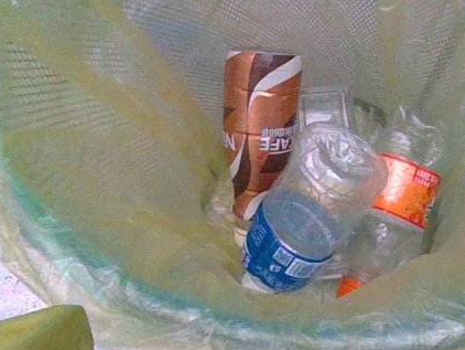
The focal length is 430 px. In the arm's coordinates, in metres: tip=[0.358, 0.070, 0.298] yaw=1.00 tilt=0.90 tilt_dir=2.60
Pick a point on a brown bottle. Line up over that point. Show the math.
Brown bottle: at (261, 117)
Spot straight below the gripper: (303, 328)
Gap right in the image ≈ -0.035 m
Gap up in the image ≈ 0.163 m
Image right, in the arm's axes = (cos(yaw), sin(yaw)) = (cos(1.00), sin(1.00)) = (0.540, 0.841)
Image up, in the arm's axes = (-sin(yaw), cos(yaw)) = (-0.841, 0.540)
Move = gap right × image right + gap up × image up = -0.035 × (0.540, 0.841) + 0.163 × (-0.841, 0.540) = (-0.156, 0.059) m
New position = tip + move = (0.358, 0.070) + (-0.156, 0.059) = (0.202, 0.129) m
Distance to move = √((-0.156)² + 0.059²) = 0.167 m
Lined up before moving (within 0.02 m)? 0.167 ≥ 0.02, so no
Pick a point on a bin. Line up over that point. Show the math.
Bin: at (272, 338)
Spot straight below the gripper: (303, 328)
Gap right in the image ≈ -0.007 m
Gap up in the image ≈ -0.002 m
Image right, in the arm's axes = (cos(yaw), sin(yaw)) = (cos(1.00), sin(1.00)) = (0.540, 0.841)
Image up, in the arm's axes = (-sin(yaw), cos(yaw)) = (-0.841, 0.540)
Move = gap right × image right + gap up × image up = -0.007 × (0.540, 0.841) + (-0.002) × (-0.841, 0.540) = (-0.002, -0.007) m
New position = tip + move = (0.358, 0.070) + (-0.002, -0.007) = (0.356, 0.063) m
Distance to move = √((-0.002)² + (-0.007)²) = 0.007 m
Lined up before moving (within 0.02 m)? 0.007 < 0.02, so yes
